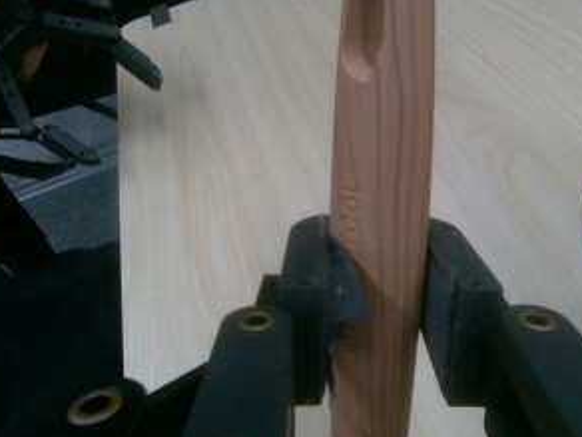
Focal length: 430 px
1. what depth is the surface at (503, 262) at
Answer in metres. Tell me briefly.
The camera is 0.219 m from the surface at (503, 262).
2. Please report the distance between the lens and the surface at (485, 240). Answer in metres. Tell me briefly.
Looks like 0.229 m.
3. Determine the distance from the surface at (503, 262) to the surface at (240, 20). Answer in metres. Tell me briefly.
About 0.350 m apart.
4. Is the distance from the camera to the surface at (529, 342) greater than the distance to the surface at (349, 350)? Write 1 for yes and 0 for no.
0
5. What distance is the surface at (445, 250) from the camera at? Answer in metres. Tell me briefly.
0.084 m from the camera.
